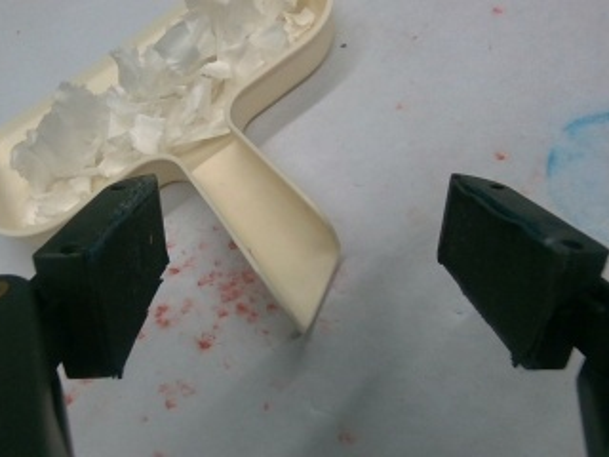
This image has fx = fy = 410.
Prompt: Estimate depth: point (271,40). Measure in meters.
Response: 0.178 m

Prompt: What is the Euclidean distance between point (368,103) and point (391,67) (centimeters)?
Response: 2.1 cm

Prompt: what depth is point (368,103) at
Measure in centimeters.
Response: 16.9 cm

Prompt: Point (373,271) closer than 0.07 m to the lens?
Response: no

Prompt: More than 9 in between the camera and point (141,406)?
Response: no

